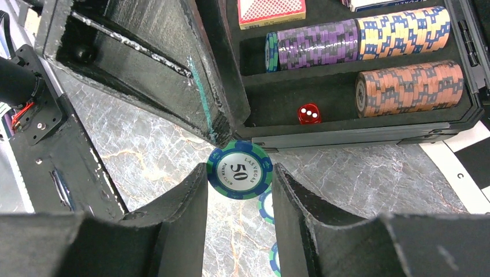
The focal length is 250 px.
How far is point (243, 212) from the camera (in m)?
0.270
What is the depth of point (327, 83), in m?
0.232
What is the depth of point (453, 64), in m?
0.187
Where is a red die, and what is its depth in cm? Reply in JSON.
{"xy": [308, 112], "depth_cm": 22.2}
